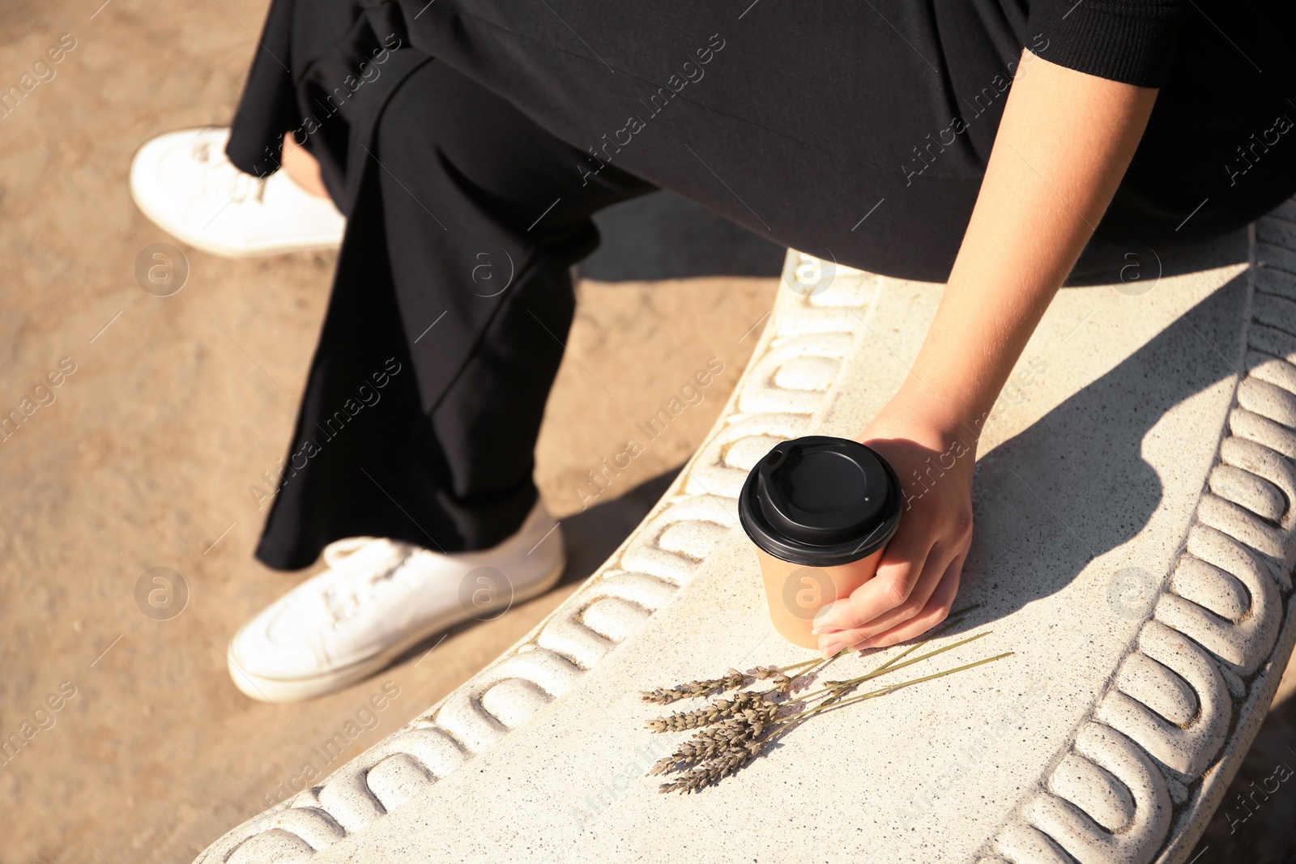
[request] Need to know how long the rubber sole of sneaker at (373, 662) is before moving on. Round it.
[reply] 0.26 m
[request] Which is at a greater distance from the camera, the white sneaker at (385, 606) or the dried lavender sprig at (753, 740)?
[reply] The white sneaker
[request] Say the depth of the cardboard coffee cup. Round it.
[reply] 0.57 m
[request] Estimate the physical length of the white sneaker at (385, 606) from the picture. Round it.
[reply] 0.27 m
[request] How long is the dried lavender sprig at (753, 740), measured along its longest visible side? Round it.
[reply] 0.18 m
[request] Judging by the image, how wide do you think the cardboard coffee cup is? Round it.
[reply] 0.09 m
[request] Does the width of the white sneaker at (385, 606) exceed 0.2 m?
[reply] No
